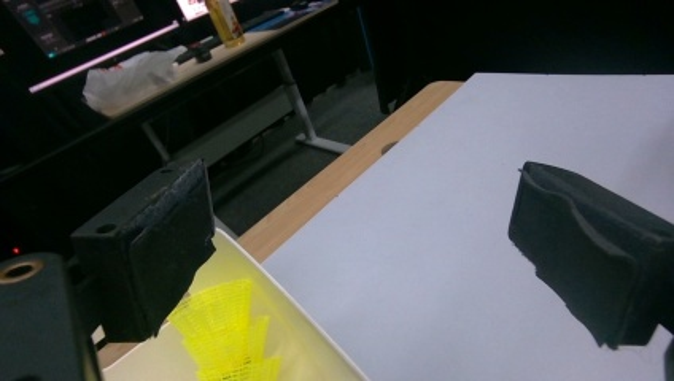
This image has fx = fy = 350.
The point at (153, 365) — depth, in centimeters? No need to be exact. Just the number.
28

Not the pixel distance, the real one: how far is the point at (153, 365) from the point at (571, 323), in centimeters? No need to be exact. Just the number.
34

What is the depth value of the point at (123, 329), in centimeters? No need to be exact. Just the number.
7

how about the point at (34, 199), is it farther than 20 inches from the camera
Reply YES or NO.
YES.

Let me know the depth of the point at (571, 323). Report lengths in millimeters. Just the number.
269

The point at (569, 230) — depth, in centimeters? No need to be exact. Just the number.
7

